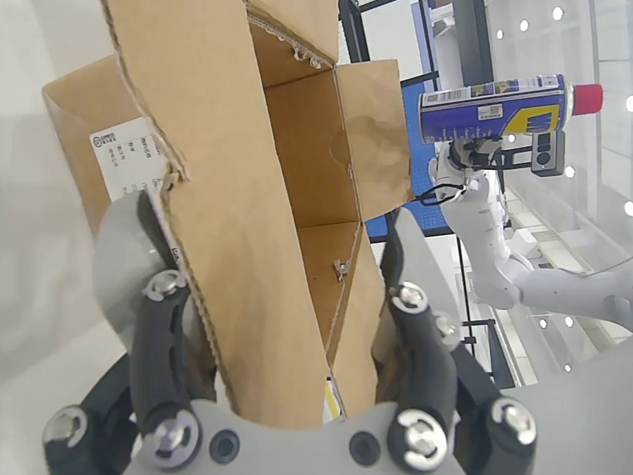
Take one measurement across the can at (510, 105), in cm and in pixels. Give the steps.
True span ≈ 6.2 cm
Edge pixels: (507, 80), (514, 133)
Apparent span = sqrt((514 - 507)^2 + (133 - 80)^2) = 53 px
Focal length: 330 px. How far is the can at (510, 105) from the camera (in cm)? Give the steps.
Distance from the camera = focal length * true span / apparent span = 330 * 6.2 / 53 = 38.6 cm
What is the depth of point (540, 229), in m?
5.658
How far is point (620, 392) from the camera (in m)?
0.360
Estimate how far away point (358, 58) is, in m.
0.949
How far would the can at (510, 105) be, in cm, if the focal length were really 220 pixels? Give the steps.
Distance from the camera = focal length * true span / apparent span = 220 * 6.2 / 53 = 25.7 cm
